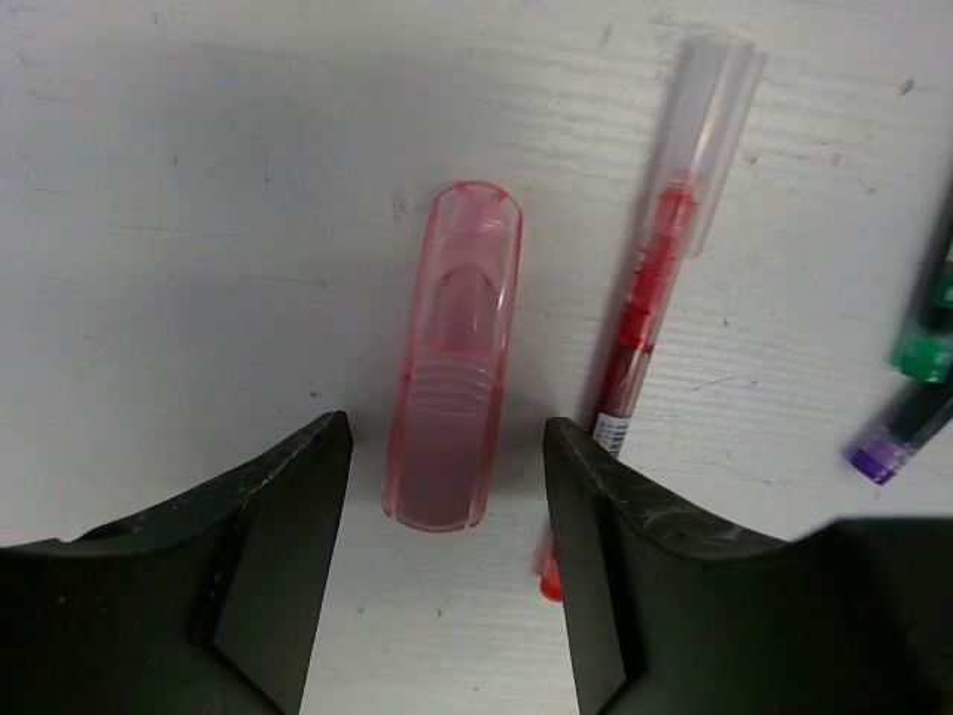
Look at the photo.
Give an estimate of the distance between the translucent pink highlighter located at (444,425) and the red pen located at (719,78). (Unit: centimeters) About 9.7 centimetres.
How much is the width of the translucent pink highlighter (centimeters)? About 2.4 centimetres.
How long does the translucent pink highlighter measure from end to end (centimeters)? About 8.5 centimetres.
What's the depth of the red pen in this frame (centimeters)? About 12.4 centimetres.
